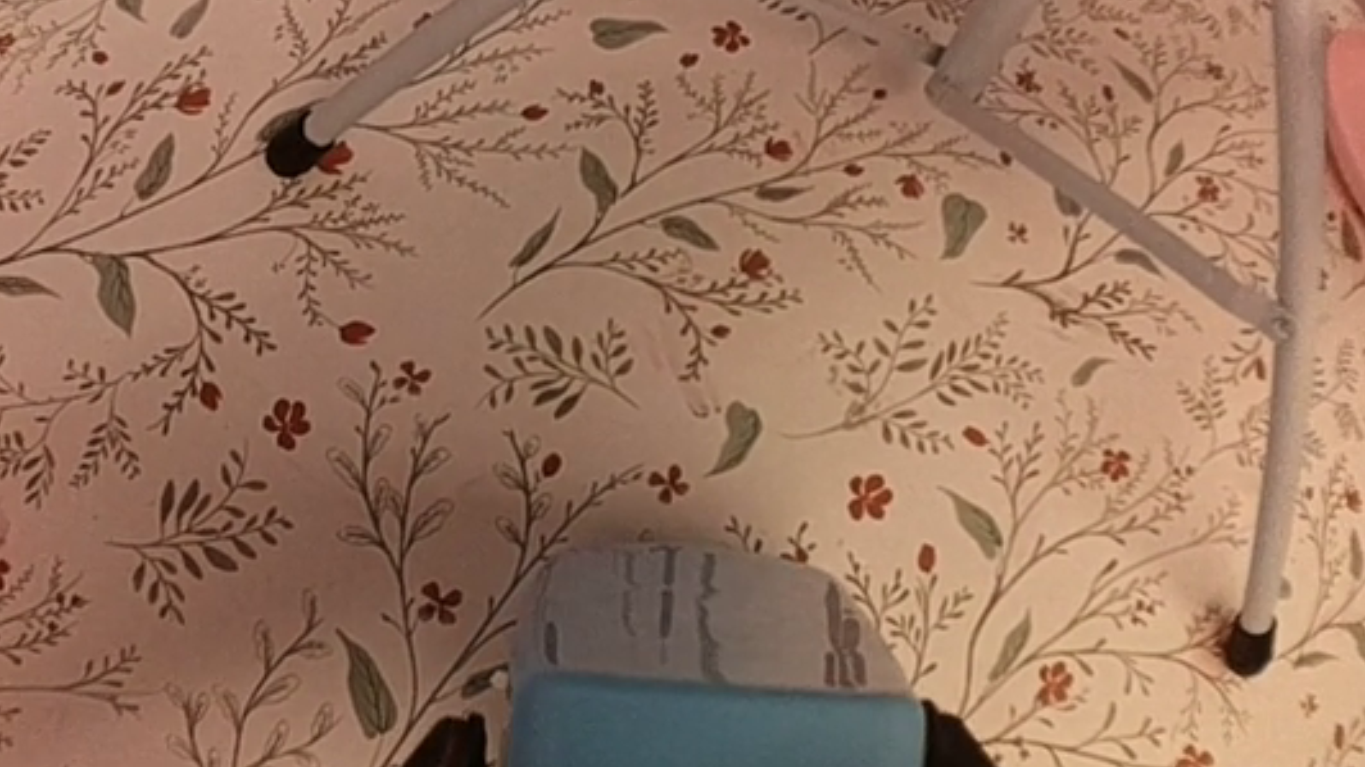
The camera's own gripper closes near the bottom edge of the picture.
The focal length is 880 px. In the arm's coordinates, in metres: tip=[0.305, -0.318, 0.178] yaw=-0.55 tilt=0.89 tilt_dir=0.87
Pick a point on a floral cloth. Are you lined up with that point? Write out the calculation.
Floral cloth: pixel (239, 442)
Going straight down, the gripper lands at: (693, 760)
Offset right in the image ≈ -0.123 m
Offset up in the image ≈ 0.082 m
Image right, in the arm's axes = (cos(yaw), sin(yaw)) = (cos(-0.55), sin(-0.55)) = (0.853, -0.523)
Image up, in the arm's axes = (-sin(yaw), cos(yaw)) = (0.523, 0.853)
Move = offset right × image right + offset up × image up = -0.123 × (0.853, -0.523) + 0.082 × (0.523, 0.853) = (-0.062, 0.134) m
Target = tip + move = (0.305, -0.318) + (-0.062, 0.134) = (0.243, -0.184) m
Length of the move = √((-0.062)² + 0.134²) = 0.148 m
Lined up (within 0.02 m)? 0.148 ≥ 0.02, so no
